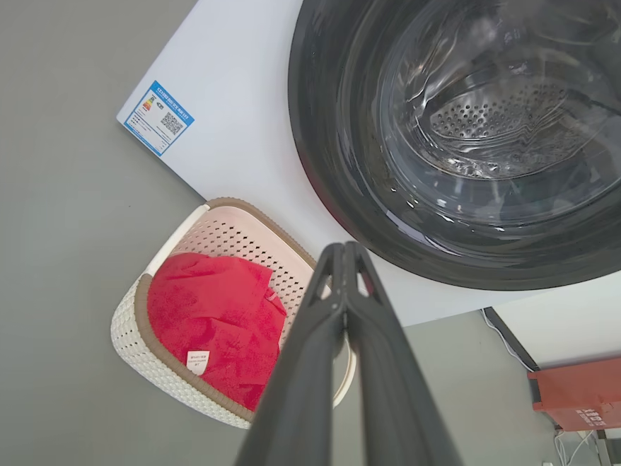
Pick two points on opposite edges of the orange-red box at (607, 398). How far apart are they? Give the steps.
Physical size ≈ 34.4 cm
Endpoints: (602, 360), (612, 427)
Size in pixels = sqrt((612 - 602)^2 + (427 - 360)^2) = 68 px
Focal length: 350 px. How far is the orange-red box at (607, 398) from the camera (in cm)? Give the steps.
Depth = focal length * physical size / size in pixels = 350 * 34.4 / 68 = 177.1 cm
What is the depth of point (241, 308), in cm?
52.4
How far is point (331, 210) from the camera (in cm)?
51.3
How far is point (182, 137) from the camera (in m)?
0.55
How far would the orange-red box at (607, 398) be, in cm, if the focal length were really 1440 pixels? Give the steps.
Depth = focal length * physical size / size in pixels = 1440 * 34.4 / 68 = 728.5 cm
